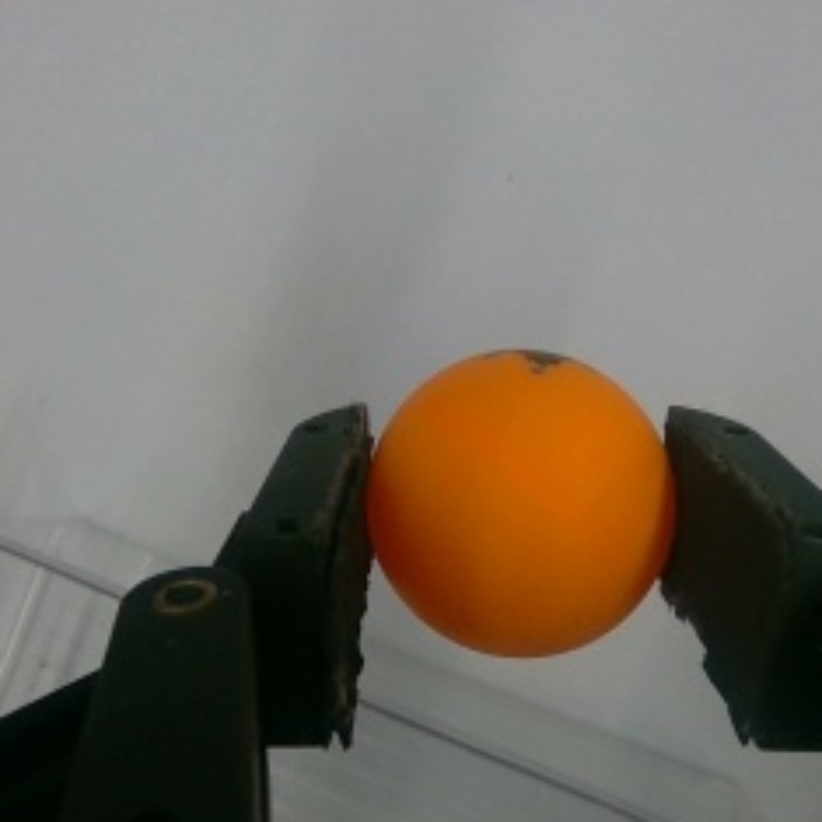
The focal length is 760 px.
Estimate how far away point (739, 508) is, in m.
0.076
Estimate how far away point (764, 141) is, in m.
0.258
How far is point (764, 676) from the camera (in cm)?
7.1
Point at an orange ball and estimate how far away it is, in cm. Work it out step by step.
Location: (519, 477)
Opposite edges: (412, 395), (627, 610)
Size in the image = sqrt((627 - 412)^2 + (610 - 395)^2) = 304 px
True size: about 3.4 cm
Depth = focal length * true size / size in the image = 760 * 3.4 / 304 = 8.5 cm
